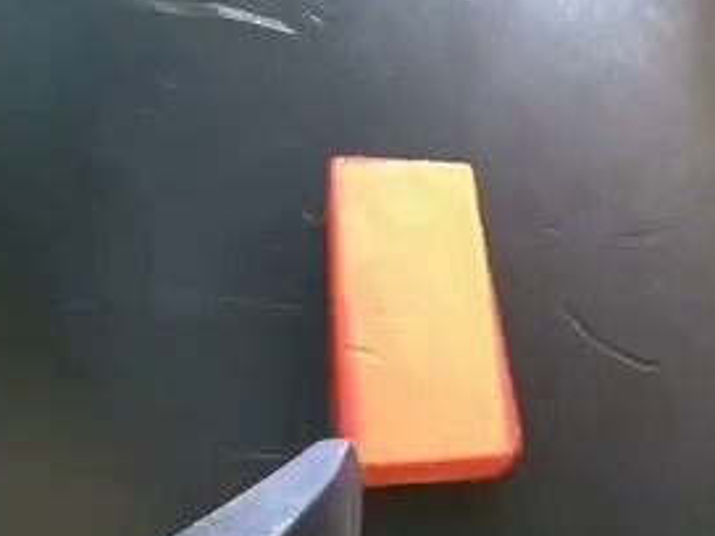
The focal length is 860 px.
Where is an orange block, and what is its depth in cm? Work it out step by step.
Location: (421, 374)
Edge pixels: (332, 323), (497, 315)
Span in pixels = √((497 - 332)² + (323 - 315)²) = 165 px
True span ≈ 3.0 cm
Depth = focal length × true span / span in pixels = 860 × 3.0 / 165 = 15.6 cm
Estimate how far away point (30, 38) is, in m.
0.17
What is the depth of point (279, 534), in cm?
7.7
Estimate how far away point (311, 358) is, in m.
0.16
